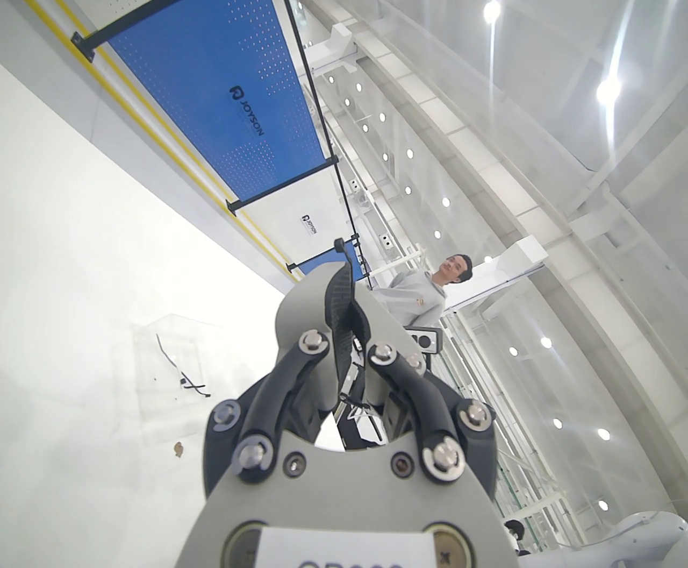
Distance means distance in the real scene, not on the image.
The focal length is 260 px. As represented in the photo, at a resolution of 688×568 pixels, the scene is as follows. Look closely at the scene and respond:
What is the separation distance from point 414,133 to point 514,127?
2.096 m

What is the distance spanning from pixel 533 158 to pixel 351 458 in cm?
482.9

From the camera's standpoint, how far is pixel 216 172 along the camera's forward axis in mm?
2214

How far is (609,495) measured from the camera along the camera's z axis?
12.374 feet

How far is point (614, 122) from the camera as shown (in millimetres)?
2506

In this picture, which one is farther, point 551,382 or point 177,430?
point 551,382

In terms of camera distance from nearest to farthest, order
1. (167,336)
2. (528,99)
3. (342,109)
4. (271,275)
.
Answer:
1. (167,336)
2. (271,275)
3. (528,99)
4. (342,109)

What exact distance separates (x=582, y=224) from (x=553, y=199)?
1.751ft

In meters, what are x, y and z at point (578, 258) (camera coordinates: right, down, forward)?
(3.336, -0.372, 3.607)

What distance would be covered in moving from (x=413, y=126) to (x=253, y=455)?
20.679 ft

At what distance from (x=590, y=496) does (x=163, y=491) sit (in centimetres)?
700.0

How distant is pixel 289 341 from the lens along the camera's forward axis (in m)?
0.097

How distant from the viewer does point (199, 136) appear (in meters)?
1.820

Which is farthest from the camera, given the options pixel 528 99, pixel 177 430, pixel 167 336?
pixel 528 99

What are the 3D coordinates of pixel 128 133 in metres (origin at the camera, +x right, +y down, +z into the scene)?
(-1.270, -0.860, 1.378)

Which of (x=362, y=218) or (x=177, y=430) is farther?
(x=362, y=218)

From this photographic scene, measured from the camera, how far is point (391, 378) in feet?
0.267

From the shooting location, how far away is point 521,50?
3.112 meters

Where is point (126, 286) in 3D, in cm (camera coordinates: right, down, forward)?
(-23.9, 0.3, 26.3)

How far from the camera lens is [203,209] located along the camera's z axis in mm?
1943

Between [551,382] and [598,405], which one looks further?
[551,382]

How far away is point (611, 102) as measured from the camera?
2454mm

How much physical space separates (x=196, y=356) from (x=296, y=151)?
2207 millimetres
